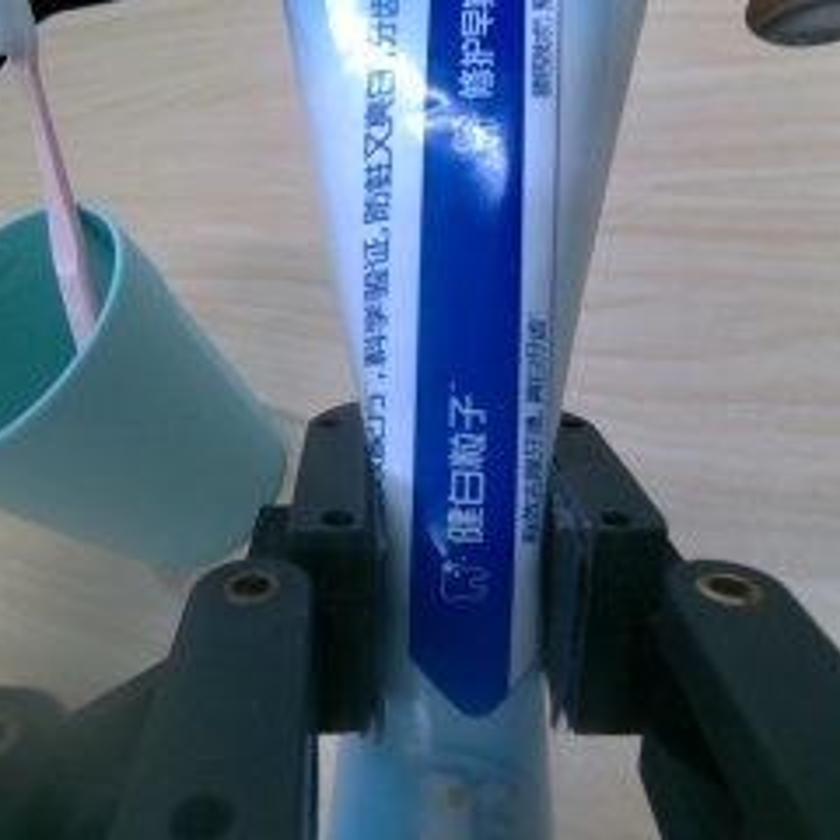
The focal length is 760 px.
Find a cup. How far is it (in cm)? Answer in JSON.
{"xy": [113, 439], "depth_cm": 19.6}
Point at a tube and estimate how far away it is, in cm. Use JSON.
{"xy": [463, 92], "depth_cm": 8.0}
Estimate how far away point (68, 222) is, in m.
0.211
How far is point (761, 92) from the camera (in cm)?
26.6
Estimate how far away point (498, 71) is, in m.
0.079
